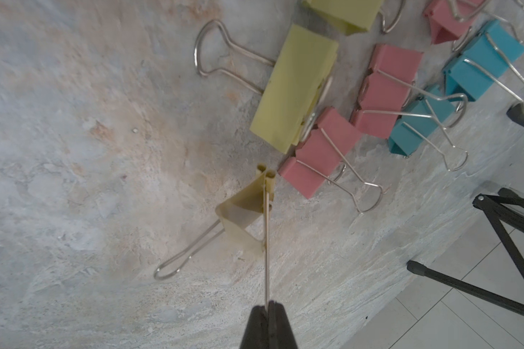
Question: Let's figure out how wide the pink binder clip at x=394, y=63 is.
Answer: 2.9 cm

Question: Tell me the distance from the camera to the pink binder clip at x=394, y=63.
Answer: 14.5 cm

